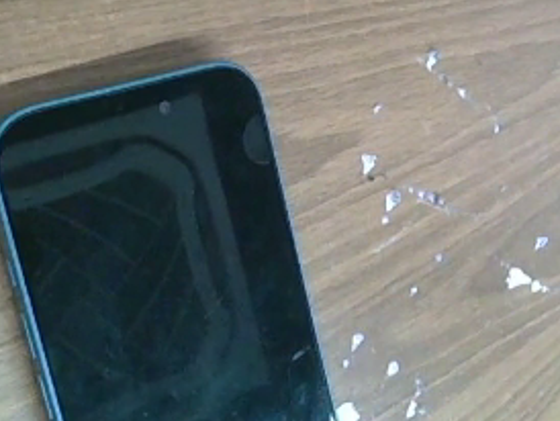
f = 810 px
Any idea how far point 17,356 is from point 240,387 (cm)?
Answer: 5.5 cm
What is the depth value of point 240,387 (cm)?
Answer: 20.4 cm
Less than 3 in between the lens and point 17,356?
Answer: nope
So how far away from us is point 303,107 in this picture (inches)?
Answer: 8.9 in
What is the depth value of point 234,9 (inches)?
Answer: 8.3 in
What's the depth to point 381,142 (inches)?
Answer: 9.7 in
